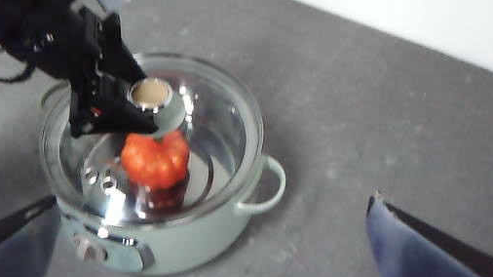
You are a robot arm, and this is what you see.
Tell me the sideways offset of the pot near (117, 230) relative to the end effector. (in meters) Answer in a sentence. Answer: To line the gripper up with the pot near (117, 230), it needs to move 0.091 m left.
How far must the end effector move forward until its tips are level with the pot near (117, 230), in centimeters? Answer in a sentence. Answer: Along the tool axis, the pot near (117, 230) sits beyond the tool tip by 23.4 cm.
